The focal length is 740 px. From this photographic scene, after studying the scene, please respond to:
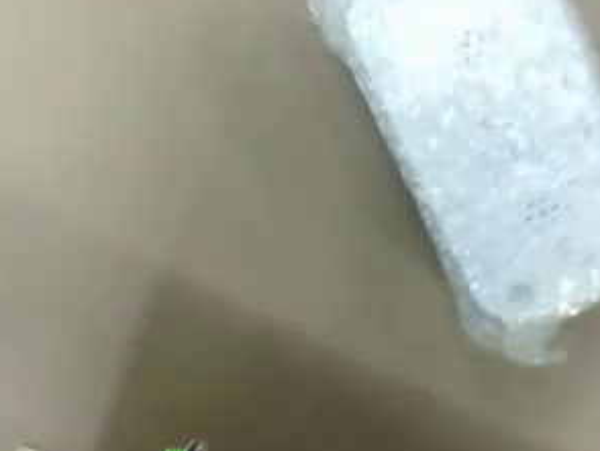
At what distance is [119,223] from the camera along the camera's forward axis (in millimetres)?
333

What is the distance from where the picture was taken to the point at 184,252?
330mm

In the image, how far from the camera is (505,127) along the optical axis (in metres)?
0.240

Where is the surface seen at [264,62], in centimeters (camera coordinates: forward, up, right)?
(30.5, 6.8, -1.6)

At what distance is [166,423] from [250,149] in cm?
14.2

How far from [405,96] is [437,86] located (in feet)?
0.038

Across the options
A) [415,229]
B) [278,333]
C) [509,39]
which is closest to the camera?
[509,39]

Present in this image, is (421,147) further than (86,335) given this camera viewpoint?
No

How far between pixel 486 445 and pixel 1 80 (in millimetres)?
286

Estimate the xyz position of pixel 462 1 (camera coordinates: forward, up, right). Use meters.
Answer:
(0.234, 0.075, 0.053)

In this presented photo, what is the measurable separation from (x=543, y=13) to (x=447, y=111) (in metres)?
0.047

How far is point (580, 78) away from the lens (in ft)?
0.761

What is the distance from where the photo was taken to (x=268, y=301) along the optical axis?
32.8 cm

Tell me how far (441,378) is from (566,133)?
0.133m

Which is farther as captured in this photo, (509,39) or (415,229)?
(415,229)

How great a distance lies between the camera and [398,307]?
1.042 feet

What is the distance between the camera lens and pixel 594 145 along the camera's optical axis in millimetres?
236

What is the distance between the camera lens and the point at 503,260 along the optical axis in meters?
0.251

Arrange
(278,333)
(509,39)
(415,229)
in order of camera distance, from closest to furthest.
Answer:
1. (509,39)
2. (415,229)
3. (278,333)

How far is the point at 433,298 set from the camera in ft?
1.030

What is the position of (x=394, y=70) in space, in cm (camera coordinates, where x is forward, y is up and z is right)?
(24.3, 5.2, 3.1)

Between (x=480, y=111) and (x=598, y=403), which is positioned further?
(x=598, y=403)

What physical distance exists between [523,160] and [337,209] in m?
0.094
